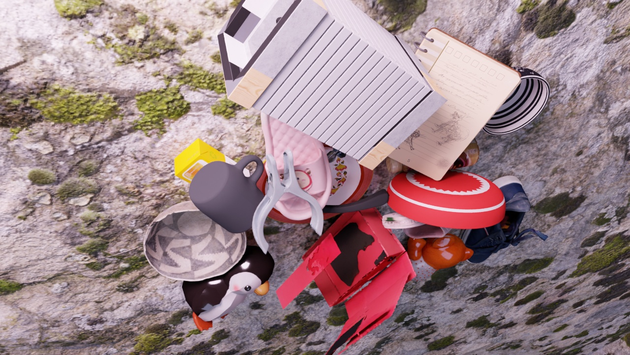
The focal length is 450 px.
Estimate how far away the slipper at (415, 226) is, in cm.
89.6
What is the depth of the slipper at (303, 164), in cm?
72.6
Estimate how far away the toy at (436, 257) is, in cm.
107.5
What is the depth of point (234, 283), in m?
0.842
